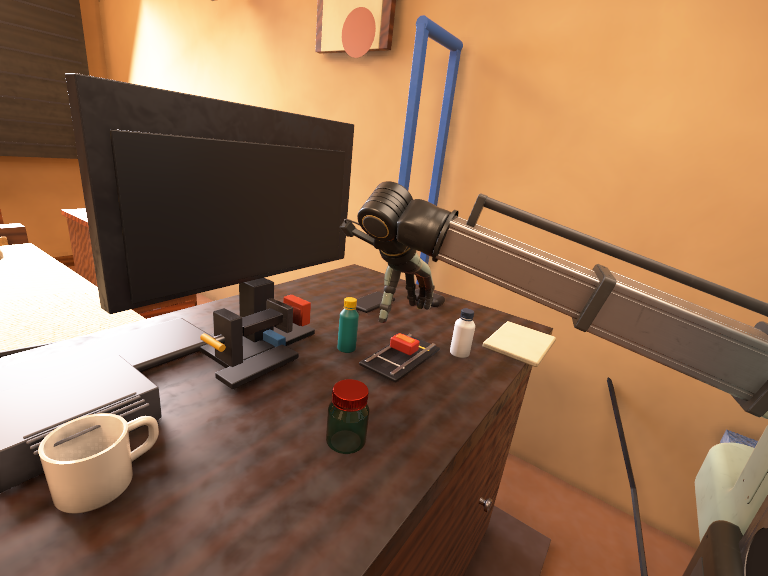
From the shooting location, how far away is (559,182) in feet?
4.344

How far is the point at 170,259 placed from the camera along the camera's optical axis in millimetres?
617

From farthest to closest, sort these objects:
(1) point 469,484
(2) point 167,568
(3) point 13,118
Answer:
1. (3) point 13,118
2. (1) point 469,484
3. (2) point 167,568

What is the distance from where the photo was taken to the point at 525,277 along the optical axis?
1.732ft

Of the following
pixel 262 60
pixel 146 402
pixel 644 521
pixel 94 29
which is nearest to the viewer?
pixel 146 402

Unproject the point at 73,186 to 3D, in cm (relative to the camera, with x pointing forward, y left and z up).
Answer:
(301.3, 243.5, 79.6)

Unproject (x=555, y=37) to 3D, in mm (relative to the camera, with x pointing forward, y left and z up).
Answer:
(1239, -553, 808)

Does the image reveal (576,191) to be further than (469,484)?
Yes

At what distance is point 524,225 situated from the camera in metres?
1.423

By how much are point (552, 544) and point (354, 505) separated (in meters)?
1.168

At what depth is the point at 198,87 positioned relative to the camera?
236.5 cm

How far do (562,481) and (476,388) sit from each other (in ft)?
3.710

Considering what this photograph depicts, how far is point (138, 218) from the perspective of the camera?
0.562m

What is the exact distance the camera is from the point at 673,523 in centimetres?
135.1

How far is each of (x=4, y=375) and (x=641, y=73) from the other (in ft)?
5.406

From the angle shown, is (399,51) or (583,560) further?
(399,51)

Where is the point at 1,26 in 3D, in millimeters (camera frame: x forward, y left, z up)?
(2353, 2342, 1601)

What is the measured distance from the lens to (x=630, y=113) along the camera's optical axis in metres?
1.170

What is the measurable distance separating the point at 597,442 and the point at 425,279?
3.814ft

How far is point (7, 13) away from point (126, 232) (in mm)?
3096

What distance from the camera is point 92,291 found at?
1386 millimetres

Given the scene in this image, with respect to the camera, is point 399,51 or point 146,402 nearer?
point 146,402

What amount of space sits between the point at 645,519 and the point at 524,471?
42.6 cm
